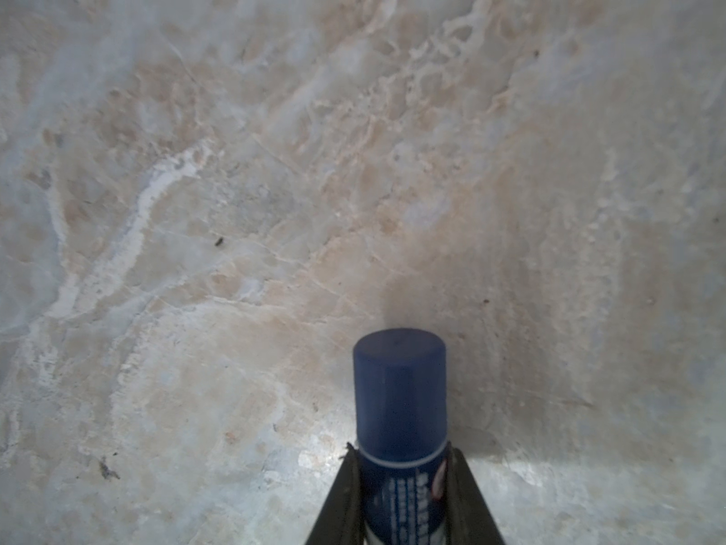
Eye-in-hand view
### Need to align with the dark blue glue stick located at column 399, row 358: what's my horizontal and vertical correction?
left: 0.1 cm, up: 4.2 cm

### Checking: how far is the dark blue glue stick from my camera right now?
7.3 cm

